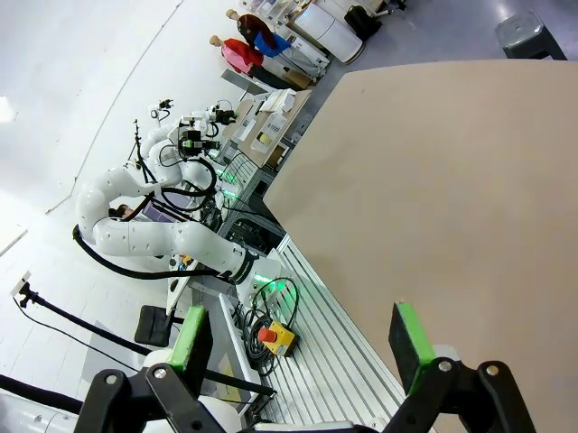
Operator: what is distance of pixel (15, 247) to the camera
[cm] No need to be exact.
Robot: About 268 cm
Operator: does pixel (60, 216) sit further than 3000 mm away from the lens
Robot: Yes
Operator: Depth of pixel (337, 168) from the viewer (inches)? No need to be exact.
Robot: About 35 in
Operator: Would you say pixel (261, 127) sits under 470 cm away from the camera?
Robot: Yes
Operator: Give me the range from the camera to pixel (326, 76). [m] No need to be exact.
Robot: About 4.49 m
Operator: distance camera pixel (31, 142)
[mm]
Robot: About 3954 mm
